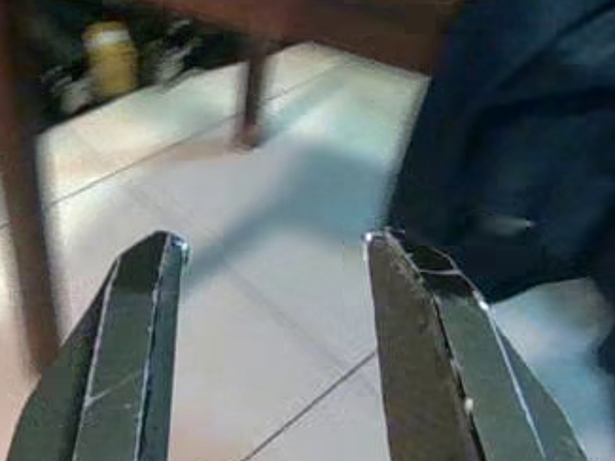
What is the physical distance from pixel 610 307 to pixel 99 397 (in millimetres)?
454

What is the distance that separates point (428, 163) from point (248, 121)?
2.999ft

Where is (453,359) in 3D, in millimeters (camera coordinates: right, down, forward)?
(15, 13, 83)

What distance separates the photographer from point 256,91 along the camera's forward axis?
134.3 centimetres

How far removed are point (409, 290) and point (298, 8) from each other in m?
0.444

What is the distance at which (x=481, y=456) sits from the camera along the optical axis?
75 millimetres

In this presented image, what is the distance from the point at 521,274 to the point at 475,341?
43.2 cm

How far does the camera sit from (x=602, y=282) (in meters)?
0.475

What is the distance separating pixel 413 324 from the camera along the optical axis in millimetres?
94

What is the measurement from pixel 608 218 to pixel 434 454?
389mm

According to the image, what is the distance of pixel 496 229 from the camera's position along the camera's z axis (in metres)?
0.480

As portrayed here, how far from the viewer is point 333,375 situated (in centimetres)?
108.1

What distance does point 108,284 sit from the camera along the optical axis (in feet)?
0.310

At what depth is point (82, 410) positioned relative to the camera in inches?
2.94

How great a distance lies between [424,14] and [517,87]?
80 mm

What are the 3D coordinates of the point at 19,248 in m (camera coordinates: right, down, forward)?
(-0.325, 0.021, 0.853)

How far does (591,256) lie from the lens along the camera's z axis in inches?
18.31

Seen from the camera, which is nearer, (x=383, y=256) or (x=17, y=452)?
(x=17, y=452)

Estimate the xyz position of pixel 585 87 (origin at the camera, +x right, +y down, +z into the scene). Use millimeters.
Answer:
(142, -74, 409)
